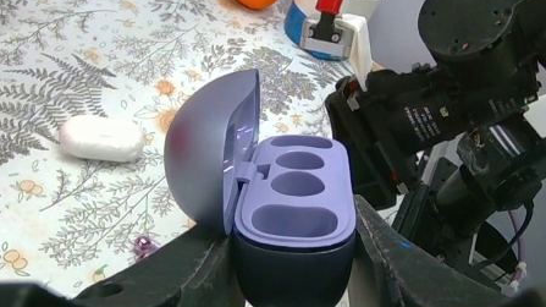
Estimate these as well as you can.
1. Give your best guess for how wide the white pill-shaped capsule is.
3.6 cm
2. Depth estimate for the white pill-shaped capsule, please.
39.1 cm
3. What's the straight distance from the lavender charging case at (x=277, y=195) over to the white pill-shaped capsule at (x=87, y=137)?
33.0 cm
